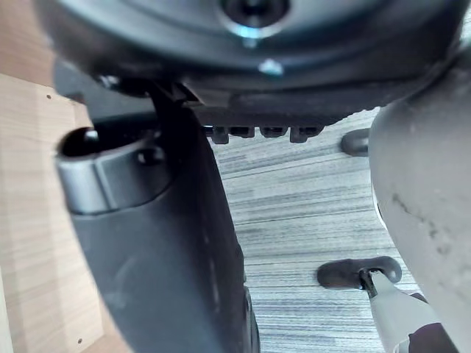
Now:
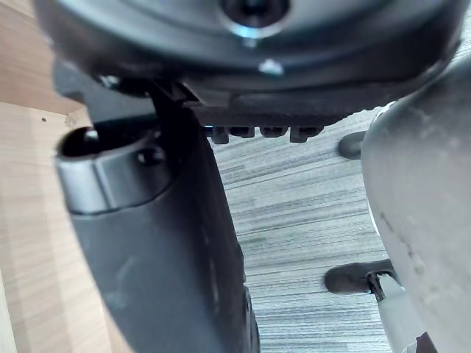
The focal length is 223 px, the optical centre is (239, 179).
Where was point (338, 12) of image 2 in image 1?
on the gripper
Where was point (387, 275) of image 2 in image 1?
[379, 272]
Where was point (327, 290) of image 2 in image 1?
[319, 285]
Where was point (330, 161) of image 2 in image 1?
[331, 156]
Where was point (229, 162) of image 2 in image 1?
[231, 151]
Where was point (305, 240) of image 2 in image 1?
[301, 233]
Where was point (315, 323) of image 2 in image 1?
[305, 316]
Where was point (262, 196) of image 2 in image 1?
[261, 188]
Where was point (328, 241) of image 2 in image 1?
[323, 236]
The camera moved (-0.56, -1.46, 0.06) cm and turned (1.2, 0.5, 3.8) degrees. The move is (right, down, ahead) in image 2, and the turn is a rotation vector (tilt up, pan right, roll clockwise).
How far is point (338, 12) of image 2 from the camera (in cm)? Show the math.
Same point in image 1: it moves with the camera, so can't triangulate
Estimated depth: about 3.9 cm
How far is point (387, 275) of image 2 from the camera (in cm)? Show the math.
Same point in image 1: (379, 272)
Lens distortion: small
With the camera's turn undone = (379, 272) rotated by (-1.2, -0.5, -3.8) degrees = (383, 268)
Disparity in y = 268 - 275 = -7 px, too small to triangulate
Estimated depth: about 46.9 cm
